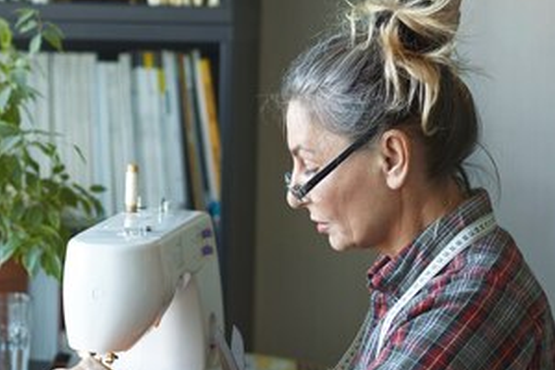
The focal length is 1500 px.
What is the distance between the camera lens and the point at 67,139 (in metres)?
2.89

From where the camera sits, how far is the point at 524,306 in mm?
1661

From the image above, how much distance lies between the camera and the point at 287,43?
3166mm

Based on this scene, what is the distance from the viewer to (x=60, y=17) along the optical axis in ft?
9.06

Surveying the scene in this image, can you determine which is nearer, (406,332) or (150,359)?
(406,332)

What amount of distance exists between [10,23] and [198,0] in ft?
1.15

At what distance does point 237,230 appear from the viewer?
2900 millimetres

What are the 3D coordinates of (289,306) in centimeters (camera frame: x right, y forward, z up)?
(3, 327, -26)

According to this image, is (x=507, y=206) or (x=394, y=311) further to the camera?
(x=507, y=206)

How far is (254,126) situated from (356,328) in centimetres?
51

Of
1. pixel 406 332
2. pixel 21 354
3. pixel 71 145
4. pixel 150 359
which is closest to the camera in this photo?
pixel 406 332

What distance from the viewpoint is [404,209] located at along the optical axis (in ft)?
5.94

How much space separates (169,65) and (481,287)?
1330 mm

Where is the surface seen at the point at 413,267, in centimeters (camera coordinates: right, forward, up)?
(16, 178, -10)

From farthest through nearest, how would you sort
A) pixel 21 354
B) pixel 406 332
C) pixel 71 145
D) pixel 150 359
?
pixel 71 145 → pixel 21 354 → pixel 150 359 → pixel 406 332

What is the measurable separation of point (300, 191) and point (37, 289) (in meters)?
1.07

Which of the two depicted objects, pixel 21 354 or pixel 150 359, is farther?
pixel 21 354

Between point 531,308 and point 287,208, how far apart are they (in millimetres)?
1562

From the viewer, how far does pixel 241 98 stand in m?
2.87

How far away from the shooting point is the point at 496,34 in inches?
123

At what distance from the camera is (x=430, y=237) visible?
177 cm

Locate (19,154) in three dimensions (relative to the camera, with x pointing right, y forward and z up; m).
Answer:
(-0.47, 2.72, 0.06)

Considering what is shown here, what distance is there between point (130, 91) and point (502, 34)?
79cm
